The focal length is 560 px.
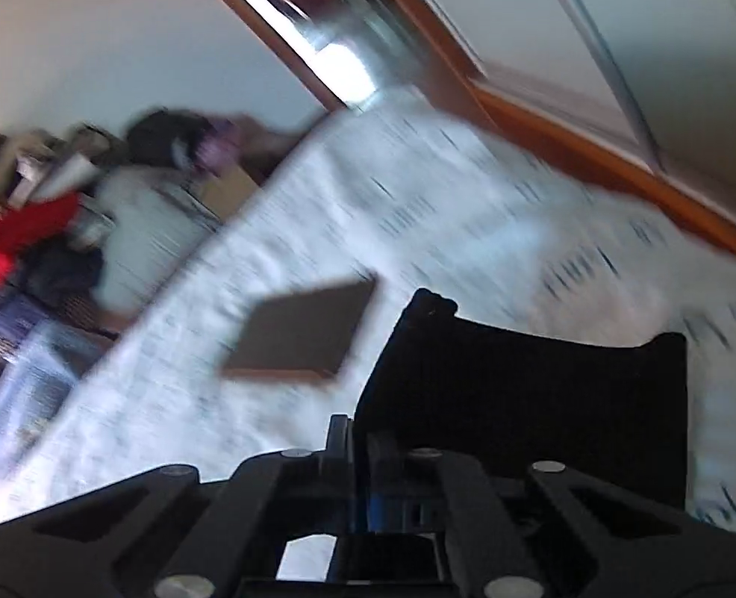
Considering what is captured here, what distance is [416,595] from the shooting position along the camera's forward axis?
57 millimetres

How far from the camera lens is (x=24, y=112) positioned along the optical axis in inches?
82.30

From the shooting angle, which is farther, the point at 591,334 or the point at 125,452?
the point at 125,452

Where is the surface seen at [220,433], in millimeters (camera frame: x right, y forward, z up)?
(-99, 356, -90)

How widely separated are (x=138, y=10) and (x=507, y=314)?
7.989 feet

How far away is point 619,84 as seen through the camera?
2.199ft

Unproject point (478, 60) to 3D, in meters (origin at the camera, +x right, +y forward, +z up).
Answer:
(0.284, 1.297, 0.604)

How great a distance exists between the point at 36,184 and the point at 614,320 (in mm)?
2221

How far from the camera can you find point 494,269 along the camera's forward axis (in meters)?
0.26

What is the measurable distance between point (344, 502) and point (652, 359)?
0.446ft

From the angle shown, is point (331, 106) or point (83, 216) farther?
point (331, 106)

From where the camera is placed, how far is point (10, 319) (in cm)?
175.6

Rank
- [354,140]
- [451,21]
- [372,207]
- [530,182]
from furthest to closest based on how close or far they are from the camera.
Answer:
1. [451,21]
2. [354,140]
3. [372,207]
4. [530,182]

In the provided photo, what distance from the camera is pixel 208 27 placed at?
2.16 metres

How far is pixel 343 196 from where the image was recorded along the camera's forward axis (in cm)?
43.8

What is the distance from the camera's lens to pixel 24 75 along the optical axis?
79.13 inches

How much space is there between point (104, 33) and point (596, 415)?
2537 millimetres
